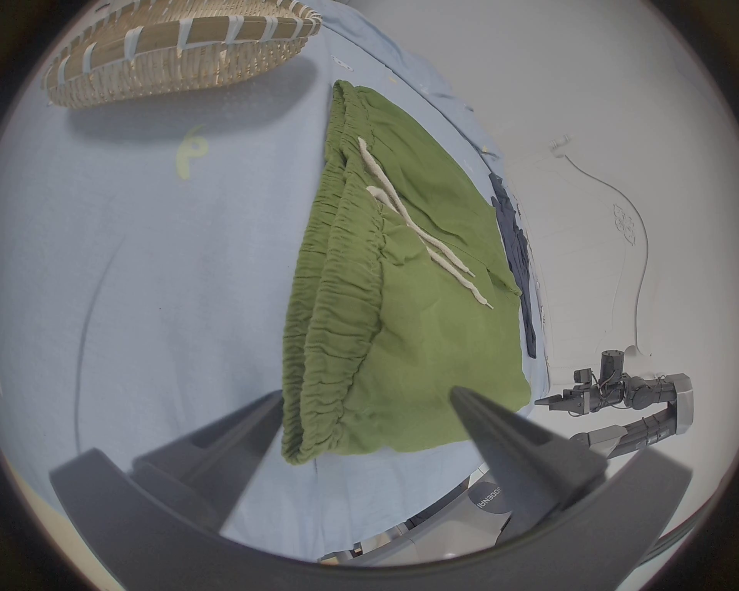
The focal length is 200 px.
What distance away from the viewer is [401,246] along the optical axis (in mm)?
130

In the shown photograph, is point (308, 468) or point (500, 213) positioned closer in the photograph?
point (308, 468)

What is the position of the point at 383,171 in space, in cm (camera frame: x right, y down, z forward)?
(1.2, -11.0, 16.1)

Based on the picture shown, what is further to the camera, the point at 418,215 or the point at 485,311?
the point at 485,311

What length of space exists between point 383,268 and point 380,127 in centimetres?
17.2

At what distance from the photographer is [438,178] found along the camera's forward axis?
0.726ft

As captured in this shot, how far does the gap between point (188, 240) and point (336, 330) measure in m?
0.097

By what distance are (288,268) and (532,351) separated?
646 millimetres

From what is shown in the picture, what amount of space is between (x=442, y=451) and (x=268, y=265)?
0.240m

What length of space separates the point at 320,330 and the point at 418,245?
9.9 cm

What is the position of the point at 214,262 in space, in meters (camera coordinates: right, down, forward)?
(-0.085, -0.018, 0.092)

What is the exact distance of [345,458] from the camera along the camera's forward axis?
11.1 centimetres

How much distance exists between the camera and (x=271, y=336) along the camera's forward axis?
10.4 cm

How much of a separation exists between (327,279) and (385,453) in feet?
0.463

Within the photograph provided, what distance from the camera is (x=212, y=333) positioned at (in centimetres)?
8.5

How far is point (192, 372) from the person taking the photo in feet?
0.242

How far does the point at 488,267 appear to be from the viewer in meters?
0.279

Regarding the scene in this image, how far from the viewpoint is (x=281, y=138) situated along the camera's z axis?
0.428 feet

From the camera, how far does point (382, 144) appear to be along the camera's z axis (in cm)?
16.1

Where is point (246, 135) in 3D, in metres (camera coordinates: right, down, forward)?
(-0.094, -0.122, 0.111)

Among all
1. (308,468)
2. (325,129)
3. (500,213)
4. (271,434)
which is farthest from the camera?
(500,213)

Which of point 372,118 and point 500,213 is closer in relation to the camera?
point 372,118

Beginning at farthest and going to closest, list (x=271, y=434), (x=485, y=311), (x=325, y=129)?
(x=485, y=311), (x=325, y=129), (x=271, y=434)
